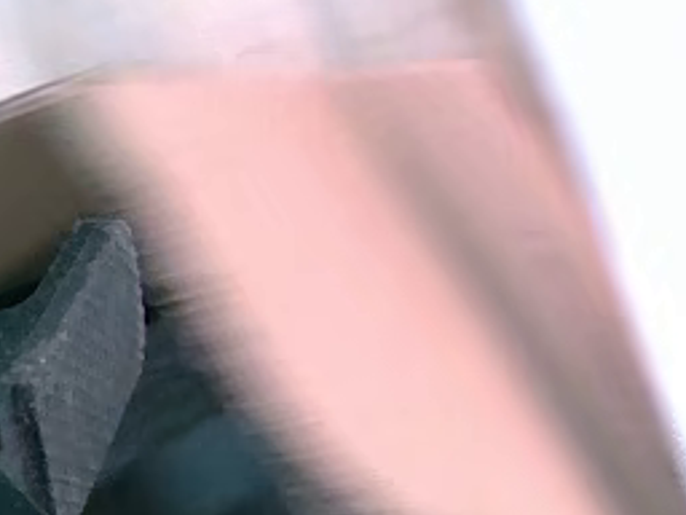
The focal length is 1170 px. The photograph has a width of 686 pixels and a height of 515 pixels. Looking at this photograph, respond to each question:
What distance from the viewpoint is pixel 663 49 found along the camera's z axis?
1.343 feet

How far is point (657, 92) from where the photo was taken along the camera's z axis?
0.414 m

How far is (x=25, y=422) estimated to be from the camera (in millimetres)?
126

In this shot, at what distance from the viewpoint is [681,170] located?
41.9 centimetres
